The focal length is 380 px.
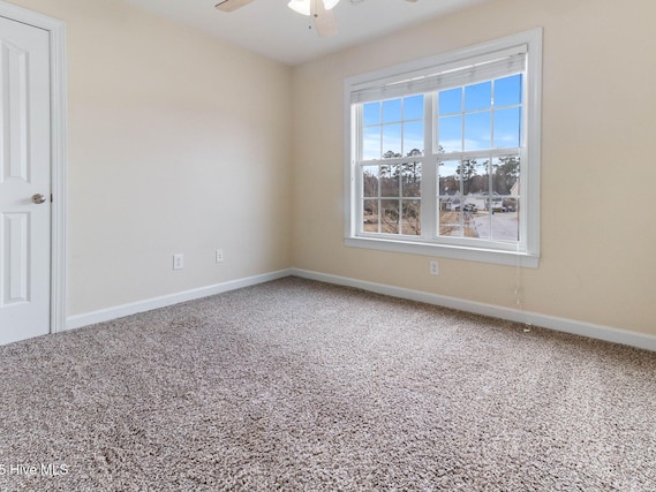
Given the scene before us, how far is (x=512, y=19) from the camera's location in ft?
8.96

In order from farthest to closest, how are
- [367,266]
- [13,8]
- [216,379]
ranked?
[367,266], [13,8], [216,379]

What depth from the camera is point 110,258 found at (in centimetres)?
289

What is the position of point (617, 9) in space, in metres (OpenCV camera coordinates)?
(1.79, -1.46, 2.32)

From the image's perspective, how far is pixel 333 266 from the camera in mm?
4070

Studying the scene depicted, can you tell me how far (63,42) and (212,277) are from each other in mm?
2097

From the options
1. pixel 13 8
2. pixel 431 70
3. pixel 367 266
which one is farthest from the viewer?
pixel 367 266

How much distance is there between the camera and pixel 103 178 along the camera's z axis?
280cm

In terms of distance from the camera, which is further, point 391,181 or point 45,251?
point 391,181

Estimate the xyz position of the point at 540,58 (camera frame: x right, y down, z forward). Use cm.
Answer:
(149, -131, 263)

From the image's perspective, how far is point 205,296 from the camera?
3.55 m

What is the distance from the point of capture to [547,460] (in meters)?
1.34

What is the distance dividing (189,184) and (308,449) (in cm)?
263

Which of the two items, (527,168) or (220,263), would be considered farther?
(220,263)

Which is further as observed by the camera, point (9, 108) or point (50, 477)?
point (9, 108)

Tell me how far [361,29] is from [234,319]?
2.69 m

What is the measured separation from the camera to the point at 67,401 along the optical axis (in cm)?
173

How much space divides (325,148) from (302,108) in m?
0.57

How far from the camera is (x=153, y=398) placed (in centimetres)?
177

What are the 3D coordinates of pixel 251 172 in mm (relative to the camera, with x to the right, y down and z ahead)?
(-786, -764, 3921)

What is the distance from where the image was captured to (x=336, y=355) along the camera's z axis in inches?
88.6

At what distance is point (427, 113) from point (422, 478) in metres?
2.89

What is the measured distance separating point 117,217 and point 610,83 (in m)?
3.53
